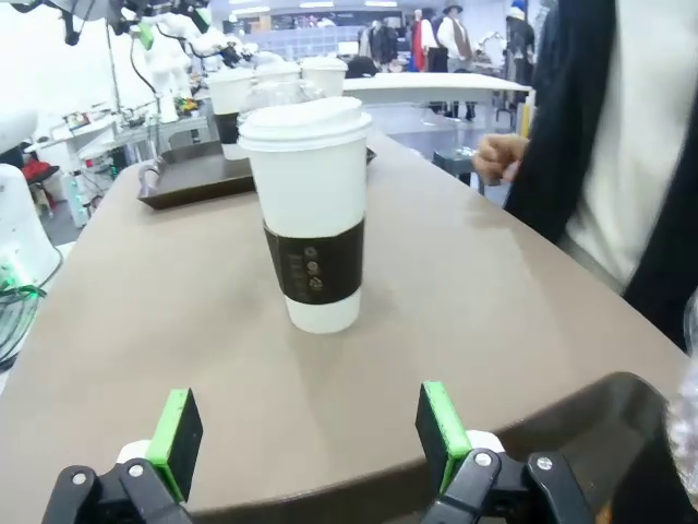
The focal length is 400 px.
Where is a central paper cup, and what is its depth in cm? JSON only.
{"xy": [314, 218], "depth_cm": 25.1}
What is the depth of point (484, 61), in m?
5.164
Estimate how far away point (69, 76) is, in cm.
166.1
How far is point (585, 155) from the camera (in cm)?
38.0
